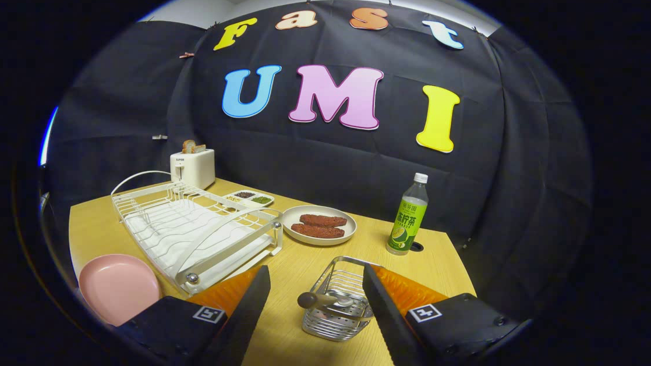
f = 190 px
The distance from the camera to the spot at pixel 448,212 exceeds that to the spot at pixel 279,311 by 47 cm.
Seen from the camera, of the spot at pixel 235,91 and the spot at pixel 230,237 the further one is the spot at pixel 235,91.
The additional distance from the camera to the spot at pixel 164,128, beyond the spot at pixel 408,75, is 21 cm.
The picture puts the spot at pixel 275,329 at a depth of 16 cm.
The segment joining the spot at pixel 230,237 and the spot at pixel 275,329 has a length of 26 cm.
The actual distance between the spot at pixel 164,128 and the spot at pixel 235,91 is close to 56 cm.
